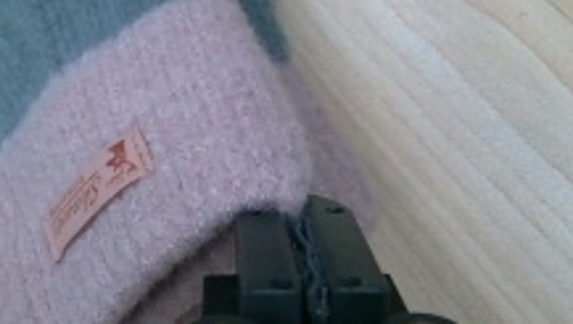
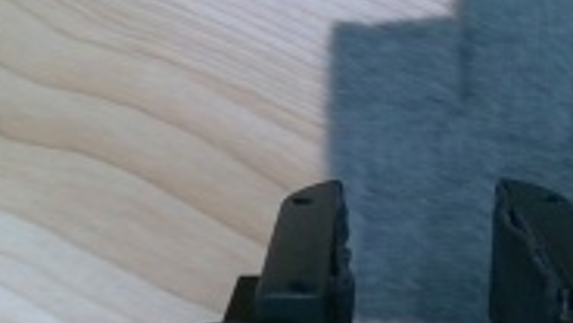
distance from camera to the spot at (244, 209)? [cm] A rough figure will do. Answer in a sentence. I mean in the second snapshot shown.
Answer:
Seen from the camera, the spot at (244, 209) lies at a depth of 15 cm.
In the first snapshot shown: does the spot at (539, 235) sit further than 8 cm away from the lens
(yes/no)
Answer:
Yes
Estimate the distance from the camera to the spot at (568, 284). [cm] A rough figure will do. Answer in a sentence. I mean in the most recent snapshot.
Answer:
The z-distance from the camera to the spot at (568, 284) is 7 cm.
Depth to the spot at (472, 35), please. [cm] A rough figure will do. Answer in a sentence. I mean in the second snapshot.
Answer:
From where the picture was taken, the spot at (472, 35) is about 15 cm away.
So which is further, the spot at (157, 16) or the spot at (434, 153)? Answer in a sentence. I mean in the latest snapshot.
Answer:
Of the spot at (157, 16) and the spot at (434, 153), the more remote from the camera is the spot at (157, 16).
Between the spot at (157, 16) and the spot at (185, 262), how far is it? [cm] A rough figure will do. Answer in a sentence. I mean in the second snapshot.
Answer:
The 3D distance between the spot at (185, 262) and the spot at (157, 16) comes to 6 cm.
